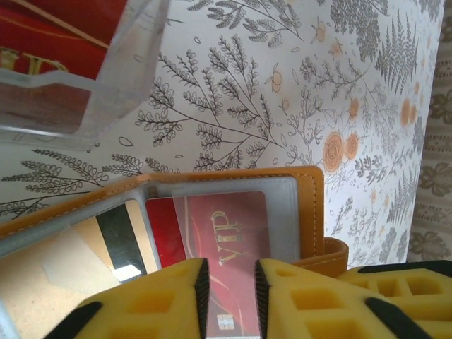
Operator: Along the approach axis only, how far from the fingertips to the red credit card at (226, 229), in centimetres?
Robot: 3.0 cm.
